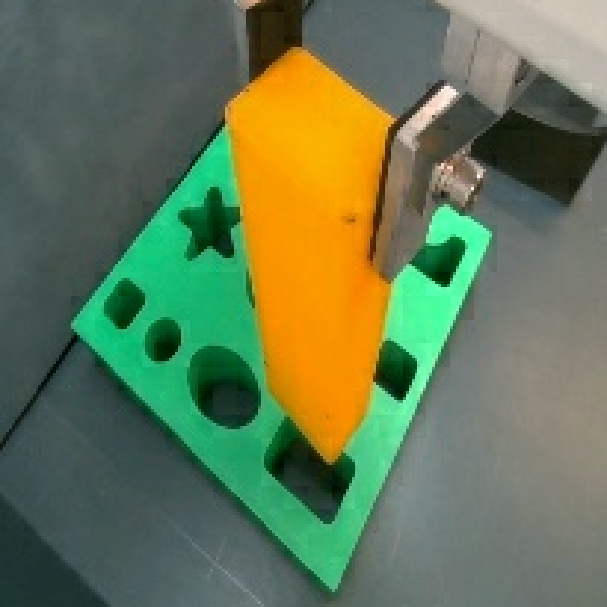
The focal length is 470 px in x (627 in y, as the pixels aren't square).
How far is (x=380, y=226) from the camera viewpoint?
0.121 metres

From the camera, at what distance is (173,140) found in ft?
1.425

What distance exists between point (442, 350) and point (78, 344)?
30.2 cm

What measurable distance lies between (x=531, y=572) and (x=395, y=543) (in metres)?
0.092

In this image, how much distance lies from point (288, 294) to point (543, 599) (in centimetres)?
26.6

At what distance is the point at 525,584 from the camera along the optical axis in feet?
1.041

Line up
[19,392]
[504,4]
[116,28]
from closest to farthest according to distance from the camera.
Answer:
[504,4]
[19,392]
[116,28]

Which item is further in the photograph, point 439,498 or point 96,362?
point 96,362

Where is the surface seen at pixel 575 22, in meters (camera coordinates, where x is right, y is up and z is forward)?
(0.037, 0.029, 0.062)

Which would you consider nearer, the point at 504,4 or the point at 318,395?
the point at 504,4

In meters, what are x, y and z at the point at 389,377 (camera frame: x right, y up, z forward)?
(0.067, -0.043, 0.363)

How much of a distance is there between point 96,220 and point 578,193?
1.448 feet

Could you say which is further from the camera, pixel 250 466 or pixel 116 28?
pixel 116 28

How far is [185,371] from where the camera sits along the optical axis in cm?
32.2

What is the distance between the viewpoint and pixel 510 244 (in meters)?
0.416

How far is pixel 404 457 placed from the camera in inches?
13.75

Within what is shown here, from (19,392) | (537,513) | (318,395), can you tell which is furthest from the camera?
(19,392)

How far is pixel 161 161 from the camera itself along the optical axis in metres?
0.428

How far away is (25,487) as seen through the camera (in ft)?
1.130

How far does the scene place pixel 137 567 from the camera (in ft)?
1.063

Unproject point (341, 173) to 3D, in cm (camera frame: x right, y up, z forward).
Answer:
(1.0, 2.6, 12.2)

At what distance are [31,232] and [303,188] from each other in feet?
1.053

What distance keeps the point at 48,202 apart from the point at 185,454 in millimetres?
187
